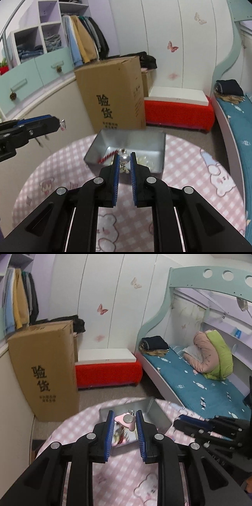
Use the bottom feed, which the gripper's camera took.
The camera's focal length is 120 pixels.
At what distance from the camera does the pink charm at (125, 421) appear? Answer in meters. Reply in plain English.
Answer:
Seen from the camera, the pink charm at (125, 421) lies at a depth of 0.125 meters.
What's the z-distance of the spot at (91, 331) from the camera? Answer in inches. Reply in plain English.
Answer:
The distance from the camera to the spot at (91, 331) is 51.8 inches.
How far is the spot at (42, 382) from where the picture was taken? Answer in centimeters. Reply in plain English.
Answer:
Looking through the camera, the spot at (42, 382) is about 71.7 centimeters away.
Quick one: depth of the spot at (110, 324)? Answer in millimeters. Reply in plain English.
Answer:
From where the picture was taken, the spot at (110, 324) is about 1338 millimeters away.
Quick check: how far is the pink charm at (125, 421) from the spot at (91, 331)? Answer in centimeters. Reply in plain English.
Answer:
The spot at (91, 331) lies at a distance from the pink charm at (125, 421) of about 140.8 centimeters.
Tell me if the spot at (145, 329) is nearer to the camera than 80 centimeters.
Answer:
nope
